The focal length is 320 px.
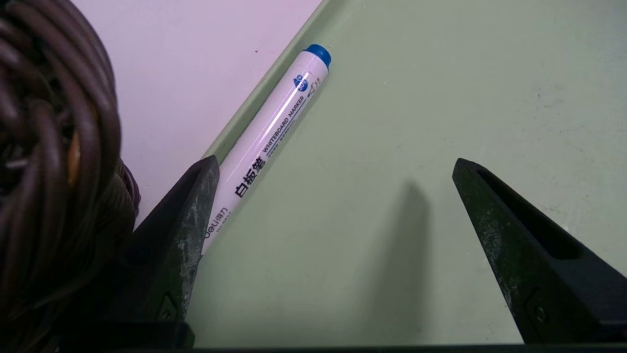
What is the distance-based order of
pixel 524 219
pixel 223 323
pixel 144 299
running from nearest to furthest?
pixel 144 299 → pixel 524 219 → pixel 223 323

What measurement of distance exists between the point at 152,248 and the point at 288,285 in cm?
7.1

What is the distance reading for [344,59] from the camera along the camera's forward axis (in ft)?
0.541

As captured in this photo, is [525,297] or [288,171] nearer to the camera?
[525,297]

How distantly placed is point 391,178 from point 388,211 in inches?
0.60

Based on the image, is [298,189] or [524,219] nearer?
[524,219]

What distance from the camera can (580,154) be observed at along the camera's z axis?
150 millimetres

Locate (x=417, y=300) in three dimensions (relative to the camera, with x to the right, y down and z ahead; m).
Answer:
(0.044, 0.052, 0.133)

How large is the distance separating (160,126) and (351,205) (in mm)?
101

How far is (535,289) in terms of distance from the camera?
0.077m

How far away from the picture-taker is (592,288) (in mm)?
66

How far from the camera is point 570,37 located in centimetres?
16.8

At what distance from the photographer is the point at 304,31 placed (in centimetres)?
16.2

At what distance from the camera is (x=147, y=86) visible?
16.2cm

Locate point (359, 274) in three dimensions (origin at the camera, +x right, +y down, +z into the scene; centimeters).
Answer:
(2.0, 4.1, 13.6)

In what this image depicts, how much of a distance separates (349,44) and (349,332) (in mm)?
140

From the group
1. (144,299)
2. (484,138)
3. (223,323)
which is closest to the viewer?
(144,299)

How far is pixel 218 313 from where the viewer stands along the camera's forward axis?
132 millimetres

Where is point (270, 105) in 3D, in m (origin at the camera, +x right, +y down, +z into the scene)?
(-0.019, -0.033, 0.141)

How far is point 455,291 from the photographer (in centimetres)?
13.4

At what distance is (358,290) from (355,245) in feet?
0.063

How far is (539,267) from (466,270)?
0.065 meters

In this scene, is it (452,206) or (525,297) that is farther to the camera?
(452,206)
